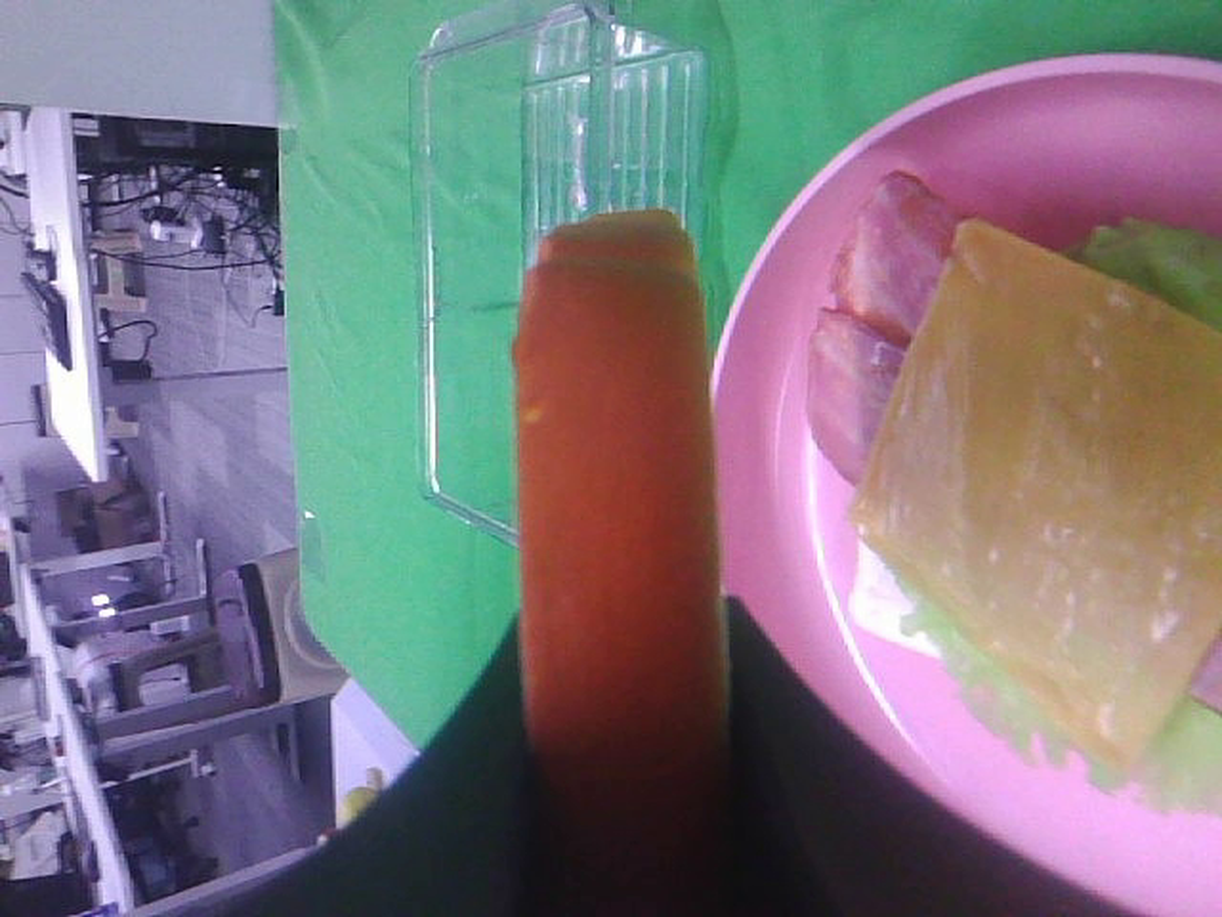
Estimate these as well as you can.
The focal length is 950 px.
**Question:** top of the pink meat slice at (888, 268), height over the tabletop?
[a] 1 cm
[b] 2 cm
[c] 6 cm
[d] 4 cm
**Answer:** [b] 2 cm

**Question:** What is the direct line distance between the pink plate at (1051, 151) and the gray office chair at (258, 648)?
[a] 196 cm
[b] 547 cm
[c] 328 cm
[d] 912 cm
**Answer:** [a] 196 cm

